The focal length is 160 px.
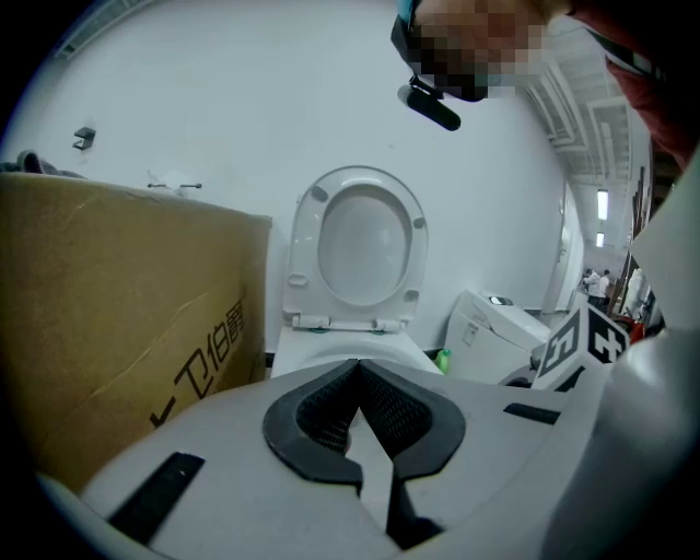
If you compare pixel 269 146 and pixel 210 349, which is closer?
pixel 210 349

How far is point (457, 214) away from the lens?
71.1 cm

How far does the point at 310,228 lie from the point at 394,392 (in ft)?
1.116

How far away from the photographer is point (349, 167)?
1.162 feet

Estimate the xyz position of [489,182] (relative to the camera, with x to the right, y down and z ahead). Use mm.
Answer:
(792, -561, 711)

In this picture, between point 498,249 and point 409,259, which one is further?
point 498,249

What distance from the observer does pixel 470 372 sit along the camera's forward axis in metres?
0.613

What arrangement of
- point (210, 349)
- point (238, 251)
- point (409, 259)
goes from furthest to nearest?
point (409, 259), point (238, 251), point (210, 349)

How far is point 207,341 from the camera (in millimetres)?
199

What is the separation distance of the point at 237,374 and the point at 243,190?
568 millimetres

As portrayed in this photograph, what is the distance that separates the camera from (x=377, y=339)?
0.427 metres

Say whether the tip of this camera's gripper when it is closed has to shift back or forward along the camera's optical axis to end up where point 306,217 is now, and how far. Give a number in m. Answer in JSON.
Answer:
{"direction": "forward", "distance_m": 0.231}

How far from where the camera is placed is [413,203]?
408mm

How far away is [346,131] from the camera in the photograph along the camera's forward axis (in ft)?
1.650

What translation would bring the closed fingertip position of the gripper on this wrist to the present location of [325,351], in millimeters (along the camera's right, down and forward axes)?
(-73, 123, 269)

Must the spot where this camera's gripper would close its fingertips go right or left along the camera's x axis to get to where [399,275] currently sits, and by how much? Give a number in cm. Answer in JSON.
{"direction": "right", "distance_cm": 11.9}

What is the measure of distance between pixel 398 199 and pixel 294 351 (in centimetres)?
43.6

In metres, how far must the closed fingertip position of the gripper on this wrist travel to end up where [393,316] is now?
0.357

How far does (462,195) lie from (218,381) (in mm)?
1096

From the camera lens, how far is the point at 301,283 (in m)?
0.359

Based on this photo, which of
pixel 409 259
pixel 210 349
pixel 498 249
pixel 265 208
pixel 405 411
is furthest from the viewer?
pixel 498 249

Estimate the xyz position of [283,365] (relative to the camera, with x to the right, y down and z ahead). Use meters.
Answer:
(-0.128, 0.163, 0.276)

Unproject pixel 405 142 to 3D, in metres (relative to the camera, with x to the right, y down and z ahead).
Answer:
(0.222, -0.574, 0.562)

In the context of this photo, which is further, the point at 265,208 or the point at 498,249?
the point at 498,249

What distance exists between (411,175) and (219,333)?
0.810 metres

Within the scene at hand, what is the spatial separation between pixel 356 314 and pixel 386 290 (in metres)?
0.102

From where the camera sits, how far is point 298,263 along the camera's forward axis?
349 millimetres
